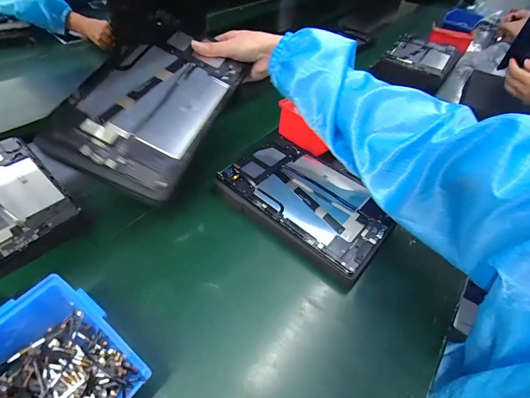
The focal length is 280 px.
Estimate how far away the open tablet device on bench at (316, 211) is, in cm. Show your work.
Opposite edges: (245, 153), (377, 251)
Real span: about 24.7 cm
Span in the image = sqrt((377 - 245)^2 + (251 - 153)^2) = 164 px
Distance from the camera = focal length * real span / span in the image = 280 * 24.7 / 164 = 42.2 cm
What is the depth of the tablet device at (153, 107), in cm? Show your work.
Opposite edges: (185, 33), (95, 178)
Real span: about 21.0 cm
Span in the image = sqrt((185 - 95)^2 + (178 - 33)^2) = 171 px
Distance from the camera = focal length * real span / span in the image = 280 * 21.0 / 171 = 34.4 cm
